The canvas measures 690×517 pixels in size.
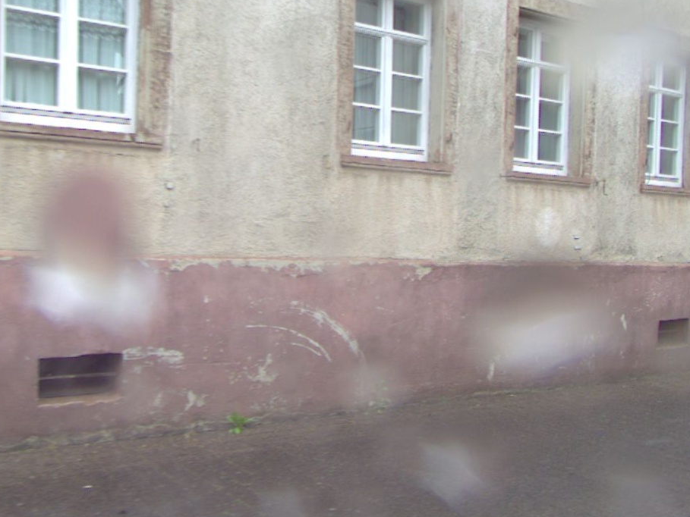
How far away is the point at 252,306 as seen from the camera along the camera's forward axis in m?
5.53

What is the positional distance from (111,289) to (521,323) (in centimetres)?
422

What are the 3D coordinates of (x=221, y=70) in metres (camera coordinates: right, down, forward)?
(-0.90, -1.32, 5.39)

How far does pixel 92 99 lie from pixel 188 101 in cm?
68

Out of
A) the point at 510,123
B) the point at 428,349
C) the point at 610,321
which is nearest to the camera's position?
the point at 428,349

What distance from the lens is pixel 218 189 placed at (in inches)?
212

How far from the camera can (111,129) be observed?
16.5ft

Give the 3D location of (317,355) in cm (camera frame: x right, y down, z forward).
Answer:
(-23, 73, 596)

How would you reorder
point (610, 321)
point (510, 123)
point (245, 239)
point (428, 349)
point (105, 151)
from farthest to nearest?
point (610, 321) → point (510, 123) → point (428, 349) → point (245, 239) → point (105, 151)

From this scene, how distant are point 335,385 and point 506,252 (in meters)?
2.34

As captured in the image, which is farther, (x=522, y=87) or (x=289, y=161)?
(x=522, y=87)

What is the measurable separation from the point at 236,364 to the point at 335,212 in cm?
145

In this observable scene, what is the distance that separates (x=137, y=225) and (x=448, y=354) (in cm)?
318

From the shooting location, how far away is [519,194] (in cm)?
756

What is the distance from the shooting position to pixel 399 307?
21.4 feet

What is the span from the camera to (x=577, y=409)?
22.9ft

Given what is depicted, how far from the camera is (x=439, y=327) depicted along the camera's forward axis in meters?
6.79

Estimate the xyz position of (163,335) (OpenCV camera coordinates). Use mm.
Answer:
(-1254, 515, 5042)

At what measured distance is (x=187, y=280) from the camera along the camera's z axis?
5.19 metres

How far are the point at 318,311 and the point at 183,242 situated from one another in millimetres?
1285

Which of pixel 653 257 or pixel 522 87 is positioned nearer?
pixel 522 87

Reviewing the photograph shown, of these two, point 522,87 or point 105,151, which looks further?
point 522,87

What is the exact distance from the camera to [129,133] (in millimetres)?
5060
